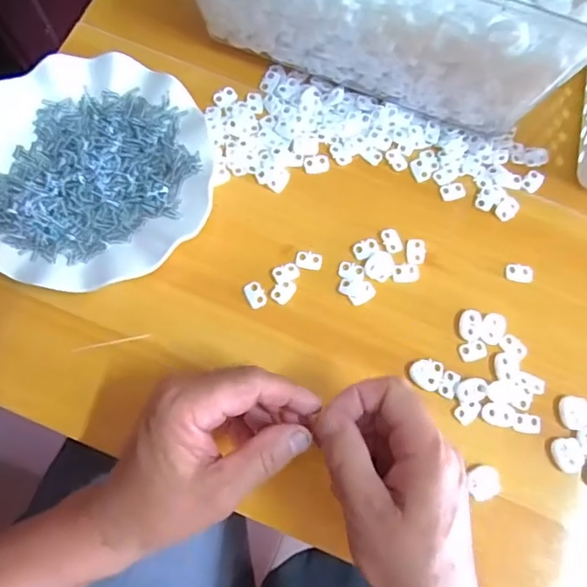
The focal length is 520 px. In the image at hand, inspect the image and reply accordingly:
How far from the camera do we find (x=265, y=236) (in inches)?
15.58

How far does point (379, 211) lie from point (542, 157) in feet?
0.46

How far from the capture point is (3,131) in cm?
38.9

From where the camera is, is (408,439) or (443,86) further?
(443,86)

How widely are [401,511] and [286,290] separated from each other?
0.17 metres

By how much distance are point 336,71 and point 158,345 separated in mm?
249

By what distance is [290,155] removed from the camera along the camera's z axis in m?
0.41

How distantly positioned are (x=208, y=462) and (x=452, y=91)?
0.995 feet

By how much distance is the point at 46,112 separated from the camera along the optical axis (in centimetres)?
40.1

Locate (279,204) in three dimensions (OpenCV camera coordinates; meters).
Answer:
(-0.010, -0.068, 0.401)

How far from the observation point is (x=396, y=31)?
0.34 meters

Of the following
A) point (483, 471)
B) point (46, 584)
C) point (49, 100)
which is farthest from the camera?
point (49, 100)

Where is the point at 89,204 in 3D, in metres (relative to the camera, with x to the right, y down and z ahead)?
(-0.148, -0.064, 0.378)

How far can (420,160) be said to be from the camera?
411 mm

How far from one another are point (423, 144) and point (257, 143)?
0.432ft

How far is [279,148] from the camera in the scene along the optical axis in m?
0.41

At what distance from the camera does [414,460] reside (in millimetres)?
271

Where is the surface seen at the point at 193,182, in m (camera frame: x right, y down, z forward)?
(-0.073, -0.081, 0.380)

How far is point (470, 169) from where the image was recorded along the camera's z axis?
40.9 centimetres

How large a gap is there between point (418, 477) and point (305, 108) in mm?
289

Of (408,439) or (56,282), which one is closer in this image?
(408,439)

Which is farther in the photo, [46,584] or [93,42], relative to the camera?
[93,42]

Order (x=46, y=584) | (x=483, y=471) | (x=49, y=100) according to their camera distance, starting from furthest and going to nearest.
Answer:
(x=49, y=100) → (x=483, y=471) → (x=46, y=584)
